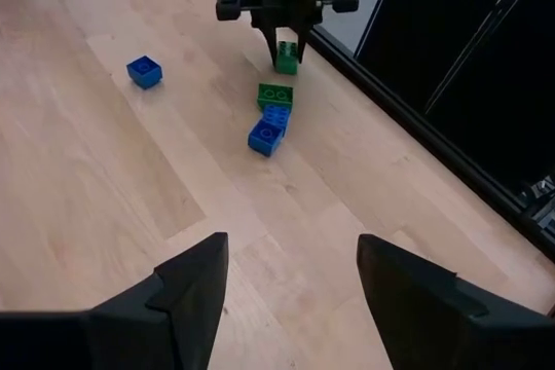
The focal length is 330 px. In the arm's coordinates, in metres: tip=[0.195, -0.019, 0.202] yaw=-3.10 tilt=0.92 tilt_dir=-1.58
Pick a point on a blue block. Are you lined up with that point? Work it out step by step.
Blue block: at (144, 70)
Going straight down, the gripper lands at: (262, 340)
Gap right in the image ≈ -0.158 m
Gap up in the image ≈ 0.315 m
Image right, in the arm's axes = (cos(yaw), sin(yaw)) = (cos(-3.10), sin(-3.10)) = (-0.999, -0.042)
Image up, in the arm's axes = (-sin(yaw), cos(yaw)) = (0.042, -0.999)
Move = gap right * image right + gap up * image up = -0.158 * (-0.999, -0.042) + 0.315 * (0.042, -0.999) = (0.171, -0.308) m
Target = tip + move = (0.195, -0.019) + (0.171, -0.308) = (0.366, -0.327) m
Length of the move = sqrt(0.171^2 + (-0.308)^2) = 0.352 m
Lined up (within 0.02 m)? 0.352 >= 0.02, so no
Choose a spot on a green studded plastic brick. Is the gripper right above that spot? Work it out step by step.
Green studded plastic brick: at (274, 94)
Going straight down, the gripper lands at: (262, 340)
Gap right in the image ≈ 0.013 m
Gap up in the image ≈ 0.301 m
Image right, in the arm's axes = (cos(yaw), sin(yaw)) = (cos(-3.10), sin(-3.10)) = (-0.999, -0.042)
Image up, in the arm's axes = (-sin(yaw), cos(yaw)) = (0.042, -0.999)
Move = gap right * image right + gap up * image up = 0.013 * (-0.999, -0.042) + 0.301 * (0.042, -0.999) = (0.000, -0.301) m
Target = tip + move = (0.195, -0.019) + (0.000, -0.301) = (0.195, -0.320) m
Length of the move = sqrt(0.000^2 + (-0.301)^2) = 0.301 m
Lined up (within 0.02 m)? 0.301 >= 0.02, so no
